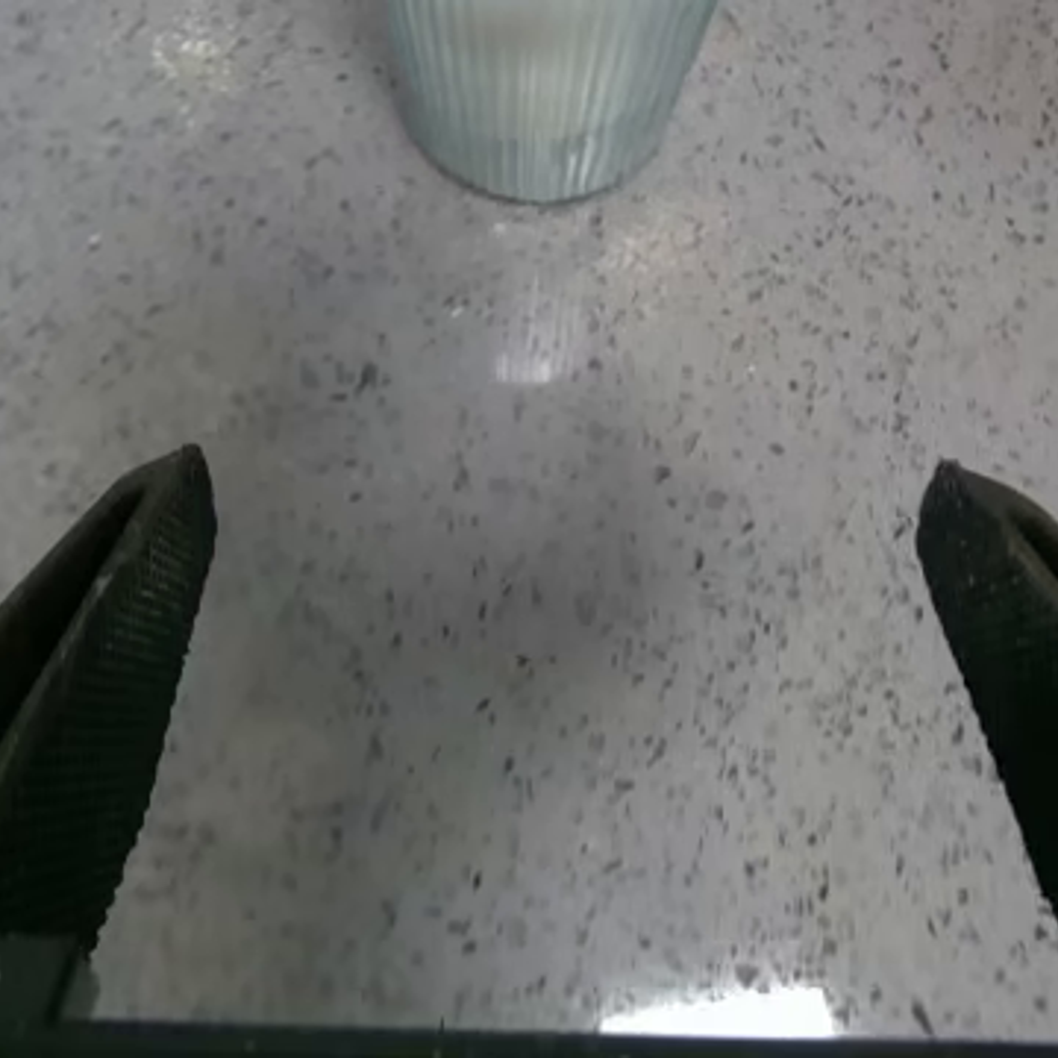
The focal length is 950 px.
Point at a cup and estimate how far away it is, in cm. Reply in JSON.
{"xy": [545, 86], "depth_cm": 19.2}
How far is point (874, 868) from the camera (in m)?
0.207
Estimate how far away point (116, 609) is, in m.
0.092
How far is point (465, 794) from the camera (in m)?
0.211
